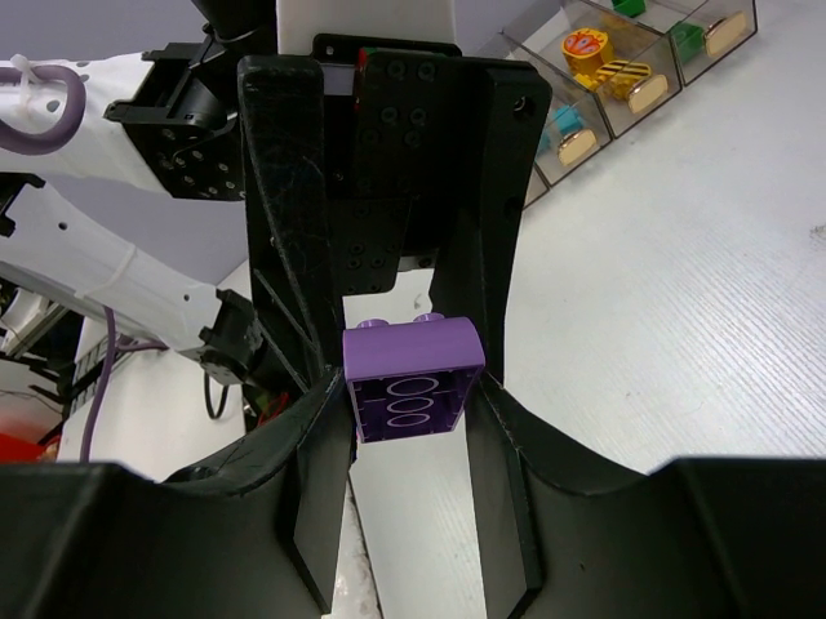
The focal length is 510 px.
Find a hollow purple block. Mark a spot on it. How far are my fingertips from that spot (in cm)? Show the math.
Where the fingertips would meet: pixel (408, 378), depth: about 14.9 cm
Hollow purple block: pixel (411, 373), depth: about 11.4 cm
Ahead = object depth - fingertip depth = 11.4 - 14.9 = -3.5 cm
Right of the fingertips: about 0.0 cm
Down from the fingertips: about -0.6 cm
Total distance = sqrt(ahead^2 + right^2 + down^2) = sqrt((-3.5)^2 + 0.0^2 + (-0.6)^2) = 3.6 cm
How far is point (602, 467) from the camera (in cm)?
7.6
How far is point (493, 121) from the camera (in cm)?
16.0
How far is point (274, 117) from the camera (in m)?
0.137
